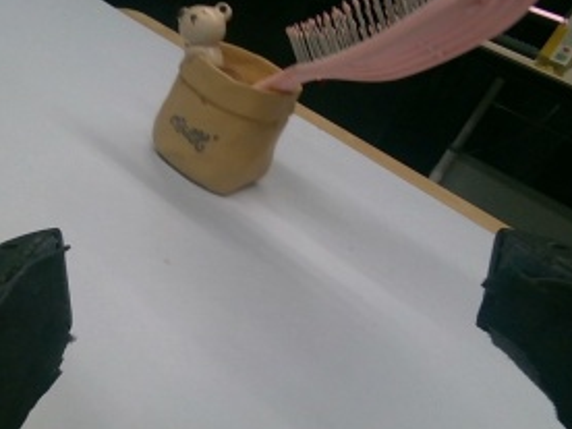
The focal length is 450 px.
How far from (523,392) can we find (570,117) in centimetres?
152.6

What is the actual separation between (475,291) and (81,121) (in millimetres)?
302

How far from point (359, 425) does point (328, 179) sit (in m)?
0.225

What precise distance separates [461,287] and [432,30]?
0.630ft

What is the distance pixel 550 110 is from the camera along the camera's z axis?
5.029 ft

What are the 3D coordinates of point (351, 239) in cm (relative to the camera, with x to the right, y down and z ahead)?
(4.4, 1.7, 31.9)

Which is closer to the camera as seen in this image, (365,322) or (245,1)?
(365,322)

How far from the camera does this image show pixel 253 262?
0.844 ft

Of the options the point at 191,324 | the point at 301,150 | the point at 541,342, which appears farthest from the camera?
the point at 301,150

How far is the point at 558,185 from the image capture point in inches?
62.31

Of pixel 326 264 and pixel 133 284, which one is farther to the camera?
pixel 326 264

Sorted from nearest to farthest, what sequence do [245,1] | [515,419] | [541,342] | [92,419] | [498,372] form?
[541,342], [92,419], [515,419], [498,372], [245,1]

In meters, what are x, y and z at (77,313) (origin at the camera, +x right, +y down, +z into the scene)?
(-0.088, 0.042, 0.182)

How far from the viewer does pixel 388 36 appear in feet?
0.633

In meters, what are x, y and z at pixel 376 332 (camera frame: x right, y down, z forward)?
(0.048, 0.064, 0.250)

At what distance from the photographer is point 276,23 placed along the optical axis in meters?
1.544

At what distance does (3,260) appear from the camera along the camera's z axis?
69mm

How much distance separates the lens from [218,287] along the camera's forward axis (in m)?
0.229

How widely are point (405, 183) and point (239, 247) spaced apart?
23.4cm

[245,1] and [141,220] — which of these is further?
[245,1]

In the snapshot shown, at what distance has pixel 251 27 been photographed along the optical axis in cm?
156.9

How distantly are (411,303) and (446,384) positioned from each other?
0.183ft

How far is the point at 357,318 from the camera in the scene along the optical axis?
0.830ft
